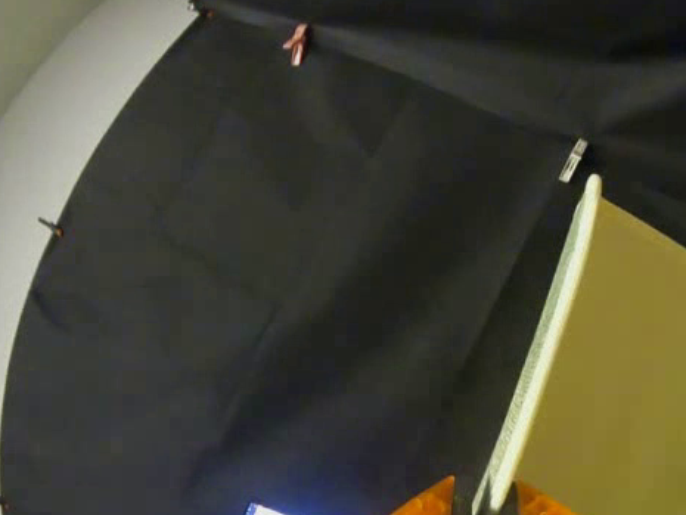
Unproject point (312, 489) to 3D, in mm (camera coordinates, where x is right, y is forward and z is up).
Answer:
(-102, 965, -576)

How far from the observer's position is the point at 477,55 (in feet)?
2.780

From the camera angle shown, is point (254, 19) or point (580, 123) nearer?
point (580, 123)

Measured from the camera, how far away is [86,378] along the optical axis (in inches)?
45.88

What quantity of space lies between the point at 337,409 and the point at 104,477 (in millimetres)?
792

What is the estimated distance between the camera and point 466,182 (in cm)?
93.8

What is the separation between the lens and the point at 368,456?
0.939 meters

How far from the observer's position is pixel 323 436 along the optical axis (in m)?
0.965

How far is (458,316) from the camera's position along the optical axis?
913 millimetres

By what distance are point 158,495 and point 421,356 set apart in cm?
84.0

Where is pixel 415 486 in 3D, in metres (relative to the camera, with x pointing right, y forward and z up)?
(0.123, 0.909, -0.549)

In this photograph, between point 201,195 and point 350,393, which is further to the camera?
point 201,195

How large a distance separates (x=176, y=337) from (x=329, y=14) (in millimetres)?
882

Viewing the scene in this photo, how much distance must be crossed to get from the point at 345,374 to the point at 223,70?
911mm

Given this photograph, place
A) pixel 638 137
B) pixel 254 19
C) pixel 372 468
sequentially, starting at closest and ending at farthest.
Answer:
pixel 638 137 → pixel 372 468 → pixel 254 19

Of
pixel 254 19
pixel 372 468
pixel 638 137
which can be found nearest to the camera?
pixel 638 137

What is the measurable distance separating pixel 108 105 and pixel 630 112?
146.8cm

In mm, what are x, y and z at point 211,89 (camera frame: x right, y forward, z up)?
(-367, 1165, 489)

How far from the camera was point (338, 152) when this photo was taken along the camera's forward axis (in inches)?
40.71

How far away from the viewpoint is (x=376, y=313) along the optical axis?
37.86 inches

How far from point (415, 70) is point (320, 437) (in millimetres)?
909

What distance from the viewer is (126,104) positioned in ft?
4.107
